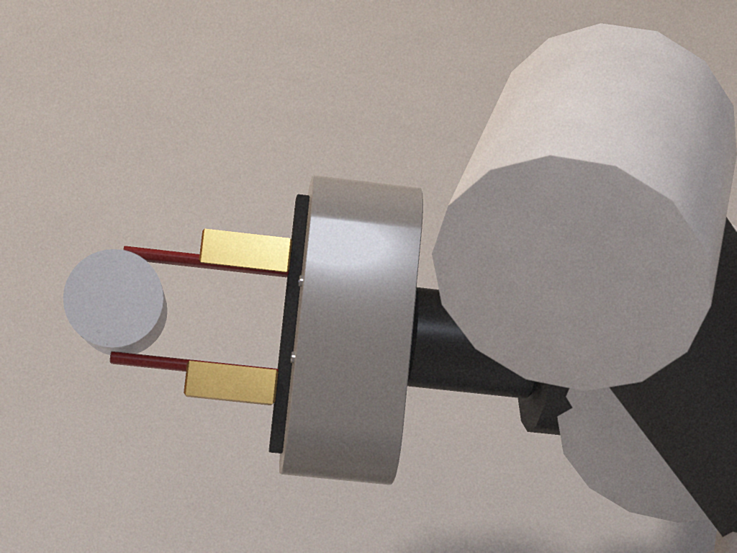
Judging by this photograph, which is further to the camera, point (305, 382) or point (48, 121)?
point (48, 121)

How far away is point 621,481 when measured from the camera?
64.4 centimetres

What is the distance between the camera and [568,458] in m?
0.646

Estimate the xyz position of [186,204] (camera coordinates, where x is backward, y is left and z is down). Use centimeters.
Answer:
(-98.1, 12.6, -5.0)

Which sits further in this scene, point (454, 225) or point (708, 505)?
point (708, 505)

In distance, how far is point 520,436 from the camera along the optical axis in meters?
0.789

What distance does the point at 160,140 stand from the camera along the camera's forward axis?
41.43 inches

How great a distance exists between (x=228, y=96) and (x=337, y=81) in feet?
0.290

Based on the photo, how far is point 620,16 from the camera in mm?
1237

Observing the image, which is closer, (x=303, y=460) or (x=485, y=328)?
(x=485, y=328)

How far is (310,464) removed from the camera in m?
0.619

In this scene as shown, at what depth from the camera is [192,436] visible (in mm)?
786

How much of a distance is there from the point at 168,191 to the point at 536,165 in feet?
1.822

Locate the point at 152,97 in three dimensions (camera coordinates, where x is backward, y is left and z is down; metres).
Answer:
(-1.107, 0.169, -0.139)

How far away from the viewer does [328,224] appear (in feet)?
2.050

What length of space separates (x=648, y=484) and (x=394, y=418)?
0.398 ft

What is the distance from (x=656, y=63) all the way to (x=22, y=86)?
70.5 cm
